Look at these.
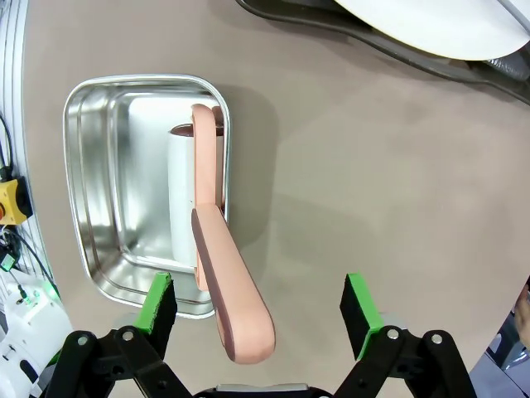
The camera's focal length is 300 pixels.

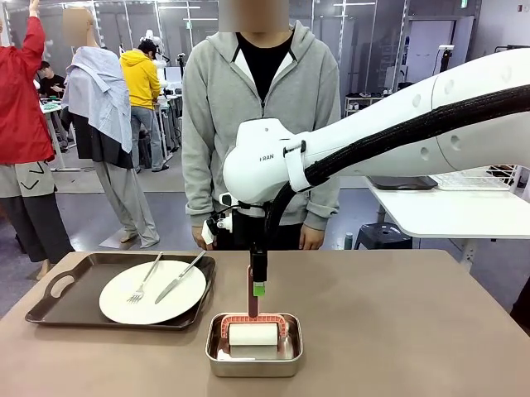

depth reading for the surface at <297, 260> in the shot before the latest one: 26.8 cm
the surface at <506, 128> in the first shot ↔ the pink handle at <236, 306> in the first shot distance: 26.9 cm
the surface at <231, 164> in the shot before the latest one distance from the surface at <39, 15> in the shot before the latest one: 25.8 cm
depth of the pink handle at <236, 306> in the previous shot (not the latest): 10.6 cm
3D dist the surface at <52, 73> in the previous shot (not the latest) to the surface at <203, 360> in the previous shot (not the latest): 36.3 cm
